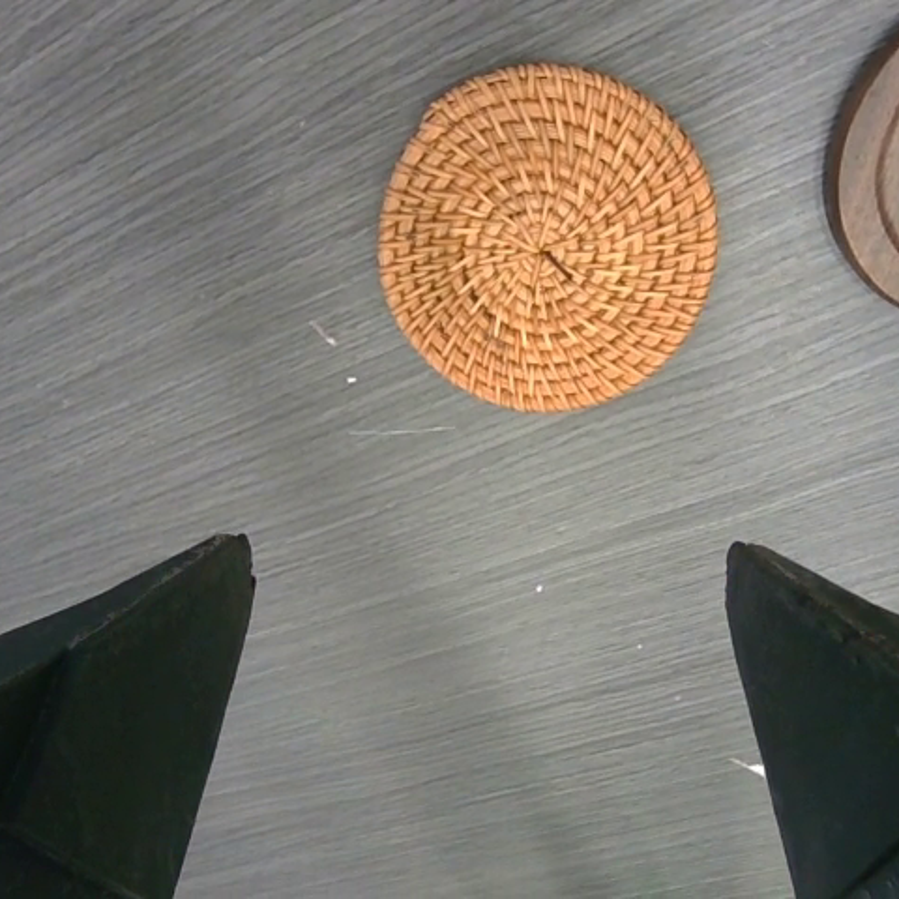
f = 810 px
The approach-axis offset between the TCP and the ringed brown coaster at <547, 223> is twelve centimetres.
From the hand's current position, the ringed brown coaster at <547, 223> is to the right.
